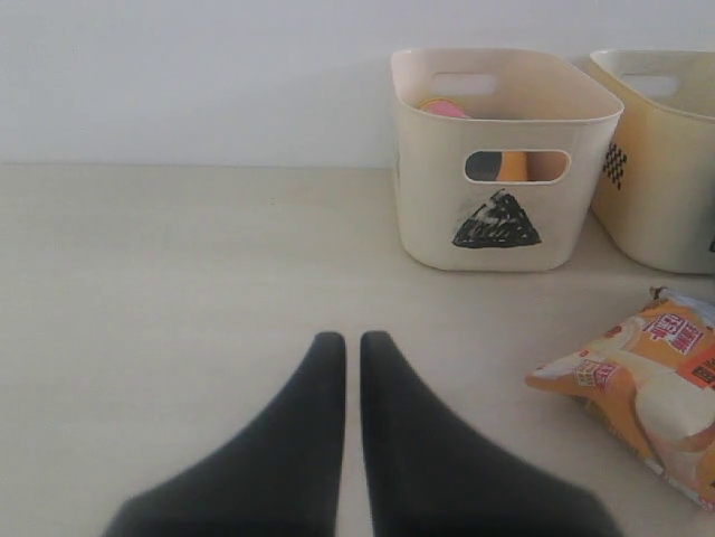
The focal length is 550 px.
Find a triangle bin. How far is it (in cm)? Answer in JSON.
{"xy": [431, 201], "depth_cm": 45.3}
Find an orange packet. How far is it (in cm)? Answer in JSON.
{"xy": [647, 392], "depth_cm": 30.7}
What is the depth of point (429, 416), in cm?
8.4
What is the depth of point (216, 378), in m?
0.375
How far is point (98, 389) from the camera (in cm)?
36.5
